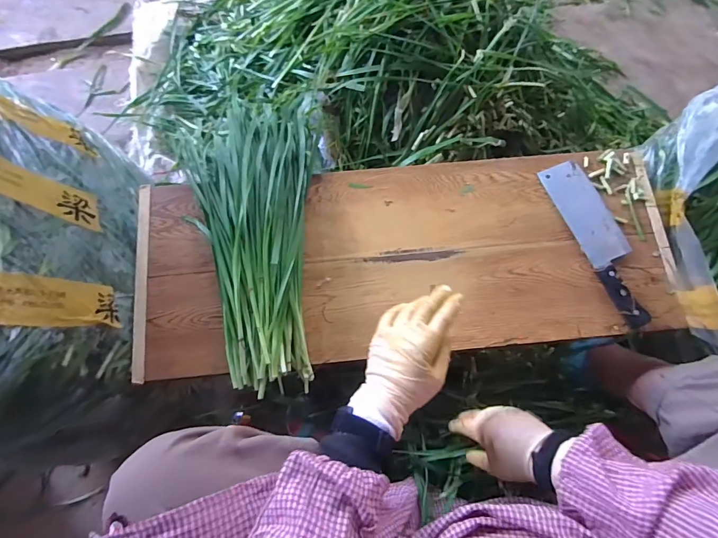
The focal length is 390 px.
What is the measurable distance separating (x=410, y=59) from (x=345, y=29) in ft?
0.412

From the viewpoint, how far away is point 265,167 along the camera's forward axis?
1.980 feet

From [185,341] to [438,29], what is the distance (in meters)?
0.652

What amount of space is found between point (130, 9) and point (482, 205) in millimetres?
1047

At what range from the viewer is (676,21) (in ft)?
3.564

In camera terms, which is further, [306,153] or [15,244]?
[306,153]

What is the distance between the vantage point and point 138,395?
23.34 inches

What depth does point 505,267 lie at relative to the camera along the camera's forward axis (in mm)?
601

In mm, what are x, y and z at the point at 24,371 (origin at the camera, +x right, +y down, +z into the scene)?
(-366, 113, 428)

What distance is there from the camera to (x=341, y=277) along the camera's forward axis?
593 millimetres

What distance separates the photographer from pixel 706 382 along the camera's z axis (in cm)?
50.5

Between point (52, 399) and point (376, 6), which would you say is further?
point (376, 6)

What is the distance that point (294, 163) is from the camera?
0.623 meters

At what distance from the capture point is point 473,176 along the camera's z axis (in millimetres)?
643

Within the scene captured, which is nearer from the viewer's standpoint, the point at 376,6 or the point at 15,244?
the point at 15,244

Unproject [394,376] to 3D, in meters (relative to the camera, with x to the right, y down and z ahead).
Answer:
(0.038, 0.117, 0.426)

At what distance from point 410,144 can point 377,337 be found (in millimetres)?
413

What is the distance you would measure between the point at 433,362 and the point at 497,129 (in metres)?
0.505

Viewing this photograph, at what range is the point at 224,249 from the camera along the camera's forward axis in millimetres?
570

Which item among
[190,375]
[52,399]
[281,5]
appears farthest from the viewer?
[281,5]

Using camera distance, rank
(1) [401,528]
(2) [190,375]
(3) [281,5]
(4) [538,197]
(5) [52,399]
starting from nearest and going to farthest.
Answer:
1. (1) [401,528]
2. (5) [52,399]
3. (2) [190,375]
4. (4) [538,197]
5. (3) [281,5]

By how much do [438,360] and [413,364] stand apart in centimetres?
4.1

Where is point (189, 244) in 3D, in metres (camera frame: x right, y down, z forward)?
(-0.261, -0.037, 0.603)
